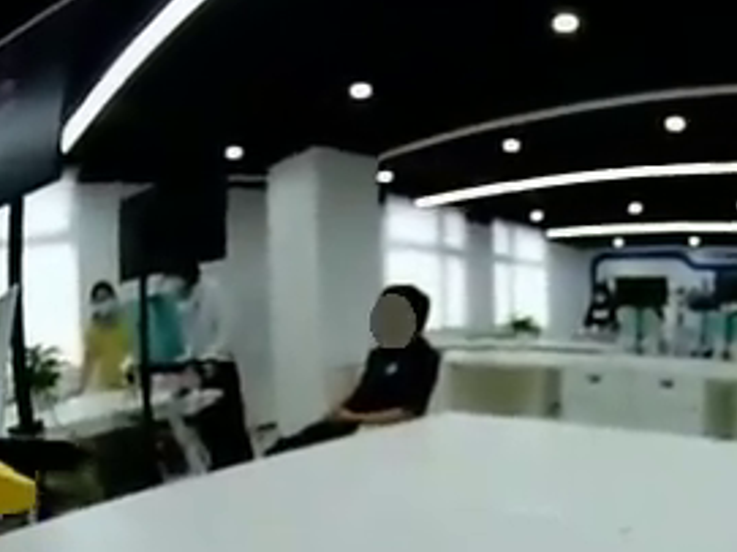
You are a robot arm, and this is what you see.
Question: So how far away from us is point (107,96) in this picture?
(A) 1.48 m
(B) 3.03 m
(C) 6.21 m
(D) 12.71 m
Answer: B

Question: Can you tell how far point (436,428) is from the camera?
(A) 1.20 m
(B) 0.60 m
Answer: A

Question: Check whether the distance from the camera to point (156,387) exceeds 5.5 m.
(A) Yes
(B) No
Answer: B

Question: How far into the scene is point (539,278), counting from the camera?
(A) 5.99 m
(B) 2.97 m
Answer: A

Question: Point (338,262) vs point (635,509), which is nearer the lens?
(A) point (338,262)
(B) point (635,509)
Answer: B

